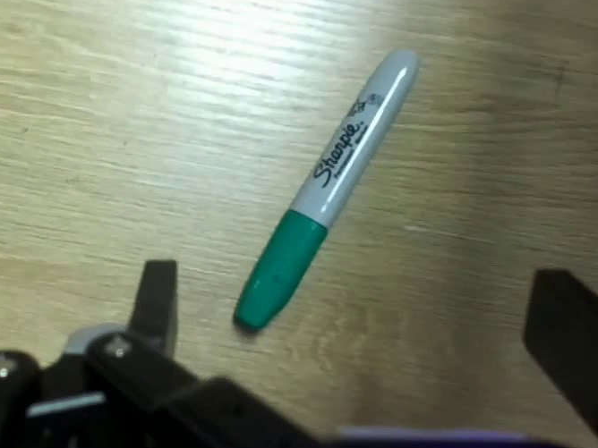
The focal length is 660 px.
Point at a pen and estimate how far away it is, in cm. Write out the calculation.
Pixel: (328, 186)
Opposite edges: (245, 328), (406, 50)
Apparent size = √((406 - 245)² + (328 - 50)²) = 321 px
Physical size ≈ 13.9 cm
Depth = focal length · physical size / apparent size = 660 · 13.9 / 321 = 28.6 cm
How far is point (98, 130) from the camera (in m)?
0.29
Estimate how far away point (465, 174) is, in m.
0.30
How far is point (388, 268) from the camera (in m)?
0.29
